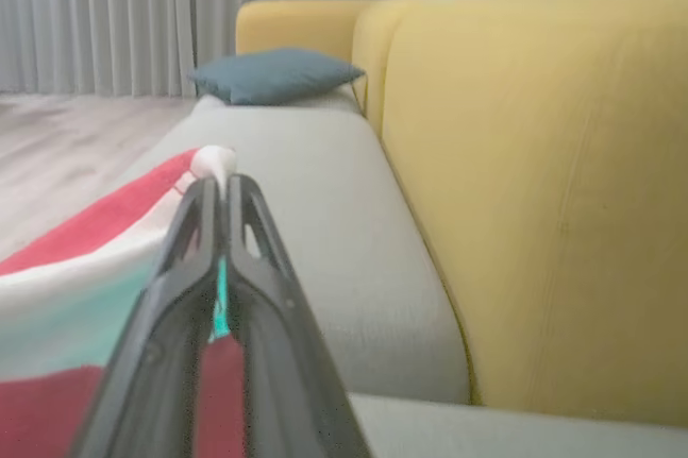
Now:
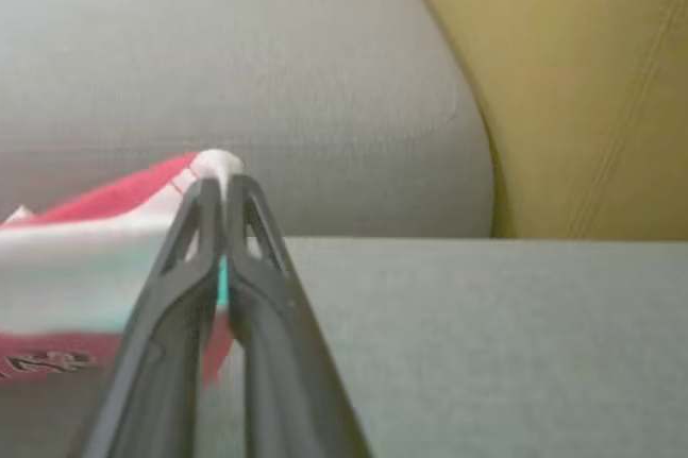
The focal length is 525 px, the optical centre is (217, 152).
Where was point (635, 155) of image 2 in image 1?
[552, 361]
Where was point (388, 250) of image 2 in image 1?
[381, 399]
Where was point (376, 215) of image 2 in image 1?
[379, 391]
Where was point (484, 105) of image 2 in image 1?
[460, 319]
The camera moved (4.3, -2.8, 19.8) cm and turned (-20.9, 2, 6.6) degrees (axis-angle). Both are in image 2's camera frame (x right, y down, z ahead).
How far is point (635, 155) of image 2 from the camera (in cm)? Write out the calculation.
In image 1: (552, 361)
Lens distortion: too large to triangulate
Depth by eye ≈ 31.5 cm
